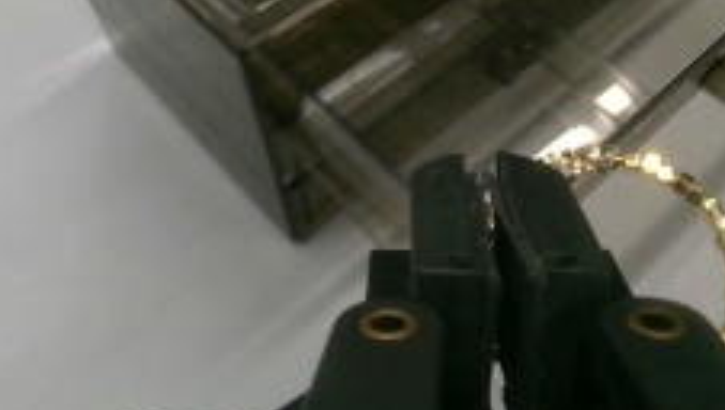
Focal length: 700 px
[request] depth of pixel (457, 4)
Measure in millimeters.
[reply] approx. 217 millimeters
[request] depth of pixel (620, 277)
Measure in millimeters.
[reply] approx. 81 millimeters
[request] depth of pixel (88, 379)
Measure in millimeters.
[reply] approx. 241 millimeters
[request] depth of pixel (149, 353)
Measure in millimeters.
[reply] approx. 244 millimeters
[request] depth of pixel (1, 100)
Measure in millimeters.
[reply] approx. 304 millimeters
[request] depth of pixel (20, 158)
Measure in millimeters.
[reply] approx. 288 millimeters
